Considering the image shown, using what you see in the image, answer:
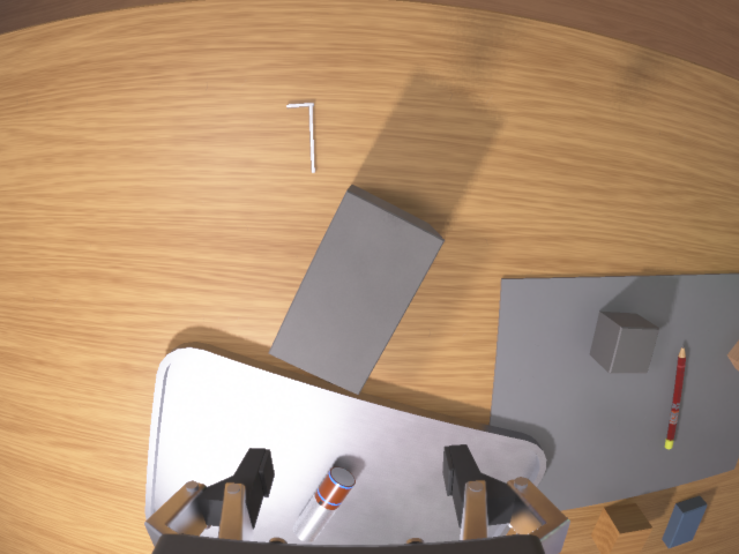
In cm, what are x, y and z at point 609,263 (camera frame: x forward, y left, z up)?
(28.9, -16.6, 0.9)

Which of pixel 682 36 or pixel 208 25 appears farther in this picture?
pixel 682 36

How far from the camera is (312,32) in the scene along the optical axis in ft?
0.829

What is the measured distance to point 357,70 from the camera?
0.850 feet

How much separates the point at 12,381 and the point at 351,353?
32.3 cm

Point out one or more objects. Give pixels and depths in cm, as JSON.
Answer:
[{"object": "hex key", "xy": [311, 129], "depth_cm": 26.5}, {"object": "box", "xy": [356, 290], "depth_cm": 22.9}, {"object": "pencil", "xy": [676, 398], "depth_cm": 30.8}, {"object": "battery", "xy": [323, 503], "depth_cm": 30.6}, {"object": "tray", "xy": [314, 440], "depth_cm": 31.5}, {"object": "block", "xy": [624, 342], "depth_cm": 26.5}]

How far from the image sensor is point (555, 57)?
0.836 ft

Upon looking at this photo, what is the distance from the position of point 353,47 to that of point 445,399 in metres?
0.242

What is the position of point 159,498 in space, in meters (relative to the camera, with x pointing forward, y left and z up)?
(0.333, 0.180, -0.189)

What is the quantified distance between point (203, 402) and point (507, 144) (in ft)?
0.891

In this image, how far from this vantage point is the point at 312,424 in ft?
1.022

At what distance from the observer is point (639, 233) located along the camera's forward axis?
283mm

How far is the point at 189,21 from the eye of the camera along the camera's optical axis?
0.816 feet

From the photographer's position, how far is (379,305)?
0.231 metres

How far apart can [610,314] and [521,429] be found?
0.354ft

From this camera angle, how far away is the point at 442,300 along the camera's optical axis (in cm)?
29.5

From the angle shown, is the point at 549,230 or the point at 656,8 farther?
the point at 656,8

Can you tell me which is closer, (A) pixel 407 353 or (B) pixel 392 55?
(B) pixel 392 55
